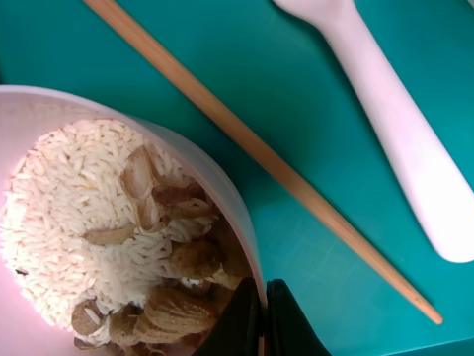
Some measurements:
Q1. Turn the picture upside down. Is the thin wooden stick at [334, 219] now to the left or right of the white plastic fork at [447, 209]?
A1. right

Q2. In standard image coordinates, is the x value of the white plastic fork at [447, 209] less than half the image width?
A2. no

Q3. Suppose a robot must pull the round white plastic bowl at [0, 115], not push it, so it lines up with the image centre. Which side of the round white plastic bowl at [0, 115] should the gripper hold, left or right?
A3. right

